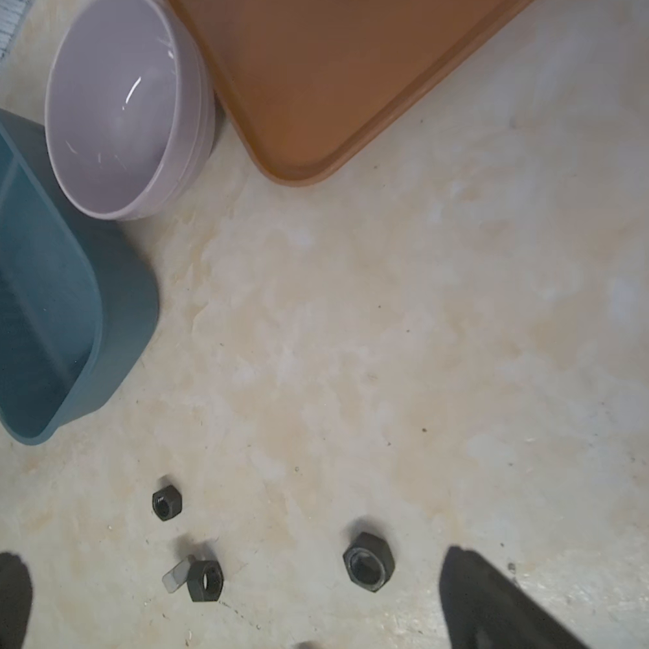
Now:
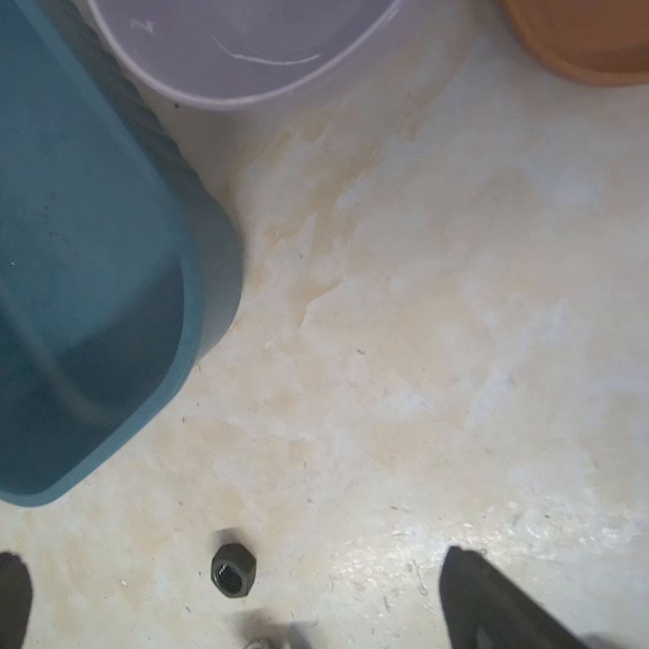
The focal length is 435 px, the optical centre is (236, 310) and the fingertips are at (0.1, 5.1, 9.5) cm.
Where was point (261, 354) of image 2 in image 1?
[174, 352]
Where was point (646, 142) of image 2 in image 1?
[330, 211]
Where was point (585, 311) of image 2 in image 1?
[320, 306]
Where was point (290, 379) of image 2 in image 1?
[189, 367]
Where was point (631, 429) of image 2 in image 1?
[353, 375]
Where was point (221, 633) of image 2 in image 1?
[166, 556]
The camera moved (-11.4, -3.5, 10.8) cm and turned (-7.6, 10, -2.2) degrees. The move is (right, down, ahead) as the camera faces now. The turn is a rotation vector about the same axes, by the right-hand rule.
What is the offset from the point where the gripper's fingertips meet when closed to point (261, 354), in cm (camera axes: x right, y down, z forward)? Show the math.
Match in image 1: (174, 352)
Lens distortion: small
With the camera's turn undone = (174, 352) rotated by (7.6, -10, 2.2) degrees = (93, 291)
Parallax in x = 93 - 261 = -168 px
Pixels from centre = 93 - 236 = -143 px
Depth = (focal length * move right - pixels from centre * move ahead) / parallax = (435 * (-11.4) - (-143) * 10.8) / (-168) = (-4959 - (-1544.4)) / (-168) = -3414.6 / (-168) = 20.3 cm
Right of the camera ~ 1.2 cm
Down from the camera ~ 1.9 cm
Offset = (right, down, depth) - fingertips = (1.2, 1.9, 20.3) - (0.1, 5.1, 9.5) = (1.1, -3.2, 10.8) cm
Between the fingers? no
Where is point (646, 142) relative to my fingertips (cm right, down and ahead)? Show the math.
Match in image 1: (330, 211)
Lens distortion: small
With the camera's turn undone = (330, 211) rotated by (7.6, -10, 2.2) degrees = (260, 153)
Parallax in x = 260 - 646 = -386 px
Pixels from centre = 260 - 236 = 24 px
Depth = (focal length * move right - pixels from centre * move ahead) / parallax = (435 * (-11.4) - 24 * 10.8) / (-386) = (-4959 - 259.2) / (-386) = -5218.2 / (-386) = 13.5 cm
Right of the camera ~ 12.7 cm
Down from the camera ~ -4.9 cm
Offset = (right, down, depth) - fingertips = (12.7, -4.9, 13.5) - (0.1, 5.1, 9.5) = (12.6, -10.0, 4.0) cm
Between the fingers? no
